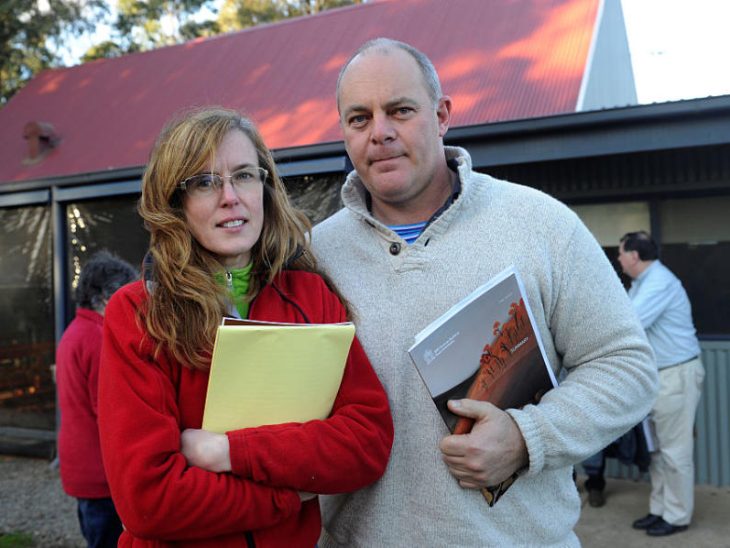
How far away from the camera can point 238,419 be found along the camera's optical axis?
1389 millimetres

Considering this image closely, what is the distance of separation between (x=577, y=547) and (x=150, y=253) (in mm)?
1300

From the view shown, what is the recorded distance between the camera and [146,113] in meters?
10.0

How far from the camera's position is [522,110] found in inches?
281

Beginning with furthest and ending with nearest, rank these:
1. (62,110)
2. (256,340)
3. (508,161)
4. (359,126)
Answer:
(62,110), (508,161), (359,126), (256,340)

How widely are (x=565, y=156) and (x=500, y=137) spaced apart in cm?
50

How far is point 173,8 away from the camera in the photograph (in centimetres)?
2506

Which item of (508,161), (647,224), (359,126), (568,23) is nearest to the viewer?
(359,126)

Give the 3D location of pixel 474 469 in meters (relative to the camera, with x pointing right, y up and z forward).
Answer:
(0.25, -0.44, 1.47)

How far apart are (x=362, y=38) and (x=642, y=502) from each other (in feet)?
23.3

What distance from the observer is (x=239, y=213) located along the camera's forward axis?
4.98ft

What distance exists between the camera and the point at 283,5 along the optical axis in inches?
981

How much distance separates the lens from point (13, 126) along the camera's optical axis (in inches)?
462

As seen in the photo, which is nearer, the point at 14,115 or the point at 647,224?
the point at 647,224

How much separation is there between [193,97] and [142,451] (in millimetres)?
9174

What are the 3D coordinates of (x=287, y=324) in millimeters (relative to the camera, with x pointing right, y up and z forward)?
(-163, -106, 1340)

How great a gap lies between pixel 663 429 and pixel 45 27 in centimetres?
1693

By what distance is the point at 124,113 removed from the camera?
407 inches

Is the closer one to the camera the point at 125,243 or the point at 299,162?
the point at 299,162

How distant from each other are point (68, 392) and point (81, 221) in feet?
12.4

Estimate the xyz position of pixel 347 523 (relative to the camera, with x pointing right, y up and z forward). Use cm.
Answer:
(-5, -64, 165)

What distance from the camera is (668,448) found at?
4817 mm
